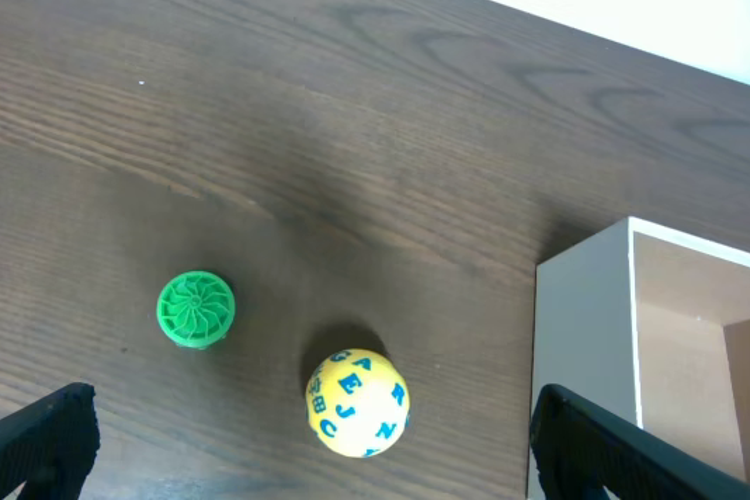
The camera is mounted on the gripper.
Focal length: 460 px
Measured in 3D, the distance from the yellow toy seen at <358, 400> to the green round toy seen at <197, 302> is 12.4 centimeters.
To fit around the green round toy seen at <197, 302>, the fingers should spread 5.2 centimeters.
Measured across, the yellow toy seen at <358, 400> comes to 6.1 centimeters.
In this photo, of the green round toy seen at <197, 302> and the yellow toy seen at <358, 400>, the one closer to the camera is the yellow toy.
